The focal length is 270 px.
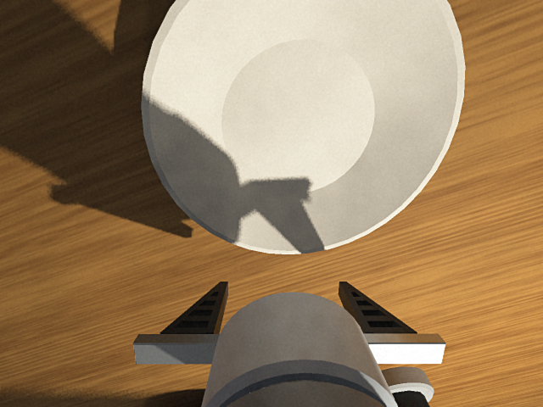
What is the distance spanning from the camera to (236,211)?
0.15m

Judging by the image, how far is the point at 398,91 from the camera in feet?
0.42

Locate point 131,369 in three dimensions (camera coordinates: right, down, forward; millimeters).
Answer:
(-139, 165, 267)

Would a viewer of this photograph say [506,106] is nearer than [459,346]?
Yes

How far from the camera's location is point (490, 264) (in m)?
0.22

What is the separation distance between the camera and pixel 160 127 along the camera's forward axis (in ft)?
0.38

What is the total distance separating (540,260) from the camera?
22.3 cm

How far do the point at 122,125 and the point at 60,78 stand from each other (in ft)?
0.10

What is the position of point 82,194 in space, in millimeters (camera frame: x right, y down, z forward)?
(-109, -5, 155)

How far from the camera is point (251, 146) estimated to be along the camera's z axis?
142 millimetres

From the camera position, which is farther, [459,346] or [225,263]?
[459,346]

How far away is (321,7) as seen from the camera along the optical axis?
0.11m

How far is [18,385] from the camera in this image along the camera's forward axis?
0.873 feet

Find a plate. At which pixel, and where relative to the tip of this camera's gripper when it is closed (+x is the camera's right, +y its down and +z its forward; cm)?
[300, 114], offset (0.8, -9.4, -2.0)

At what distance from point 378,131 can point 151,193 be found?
0.13 meters

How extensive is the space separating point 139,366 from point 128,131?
24.3cm

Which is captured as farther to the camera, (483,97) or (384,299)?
(384,299)

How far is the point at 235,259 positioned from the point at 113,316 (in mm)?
118
